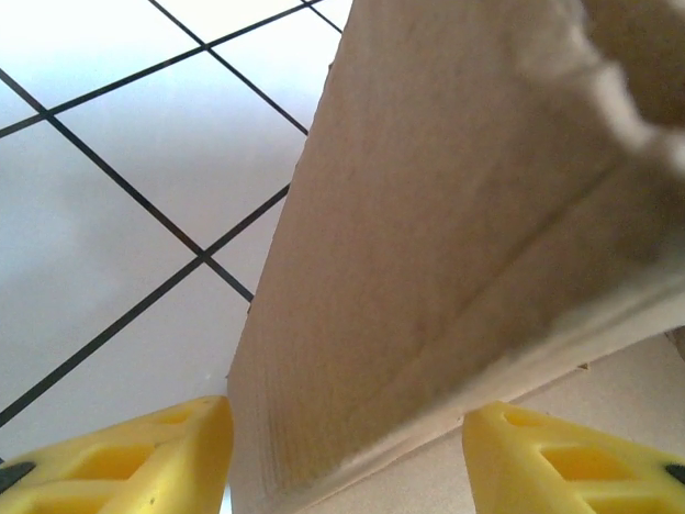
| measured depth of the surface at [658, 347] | 269 millimeters |
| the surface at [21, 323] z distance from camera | 156 millimeters |
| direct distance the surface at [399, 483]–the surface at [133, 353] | 118 millimeters |
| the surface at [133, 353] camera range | 165 millimeters |
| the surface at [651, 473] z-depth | 62 millimeters |
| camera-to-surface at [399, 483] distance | 176 millimeters |
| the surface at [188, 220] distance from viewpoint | 200 millimeters |
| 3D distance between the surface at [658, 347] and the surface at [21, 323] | 336 millimeters |
